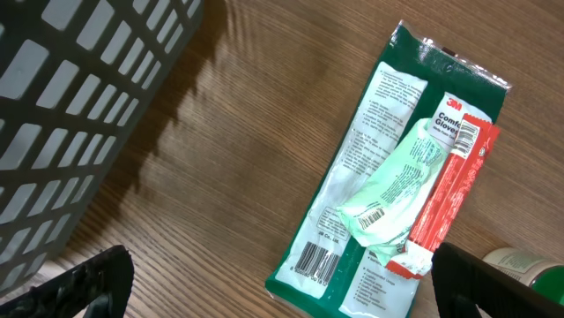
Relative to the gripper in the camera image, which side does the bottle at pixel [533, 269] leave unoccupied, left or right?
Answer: Left.
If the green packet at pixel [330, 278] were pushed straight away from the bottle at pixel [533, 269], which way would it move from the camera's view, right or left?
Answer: Left.
